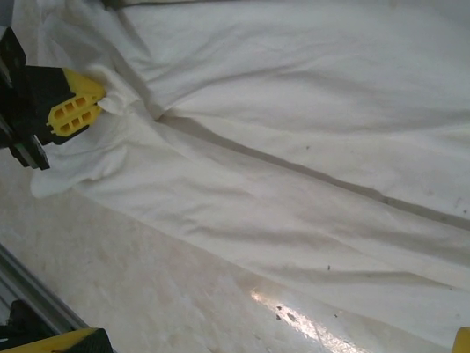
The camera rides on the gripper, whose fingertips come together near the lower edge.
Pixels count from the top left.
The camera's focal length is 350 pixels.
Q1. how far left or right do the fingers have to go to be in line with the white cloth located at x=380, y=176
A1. 7.2 cm to the right.

